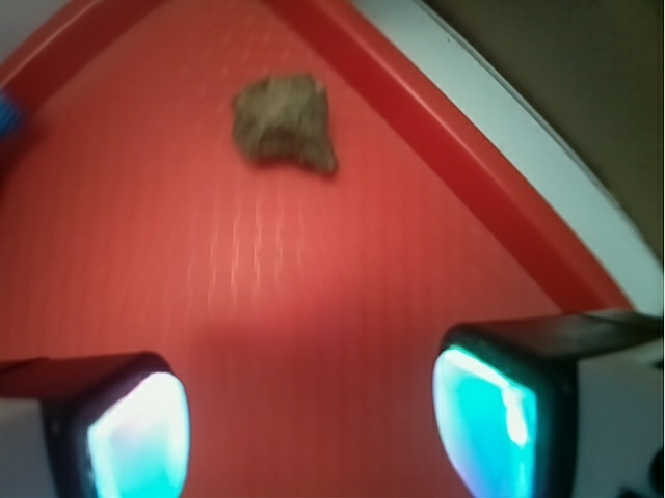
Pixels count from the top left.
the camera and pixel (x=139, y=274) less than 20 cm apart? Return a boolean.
true
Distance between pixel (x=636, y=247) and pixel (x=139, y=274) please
around 21.9 cm
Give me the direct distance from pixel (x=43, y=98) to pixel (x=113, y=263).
around 7.7 cm
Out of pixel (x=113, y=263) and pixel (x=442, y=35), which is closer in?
pixel (x=113, y=263)
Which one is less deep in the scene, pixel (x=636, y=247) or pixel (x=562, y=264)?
pixel (x=562, y=264)
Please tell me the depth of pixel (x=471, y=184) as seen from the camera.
around 13.1 cm
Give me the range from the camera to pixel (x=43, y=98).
around 13.0 cm
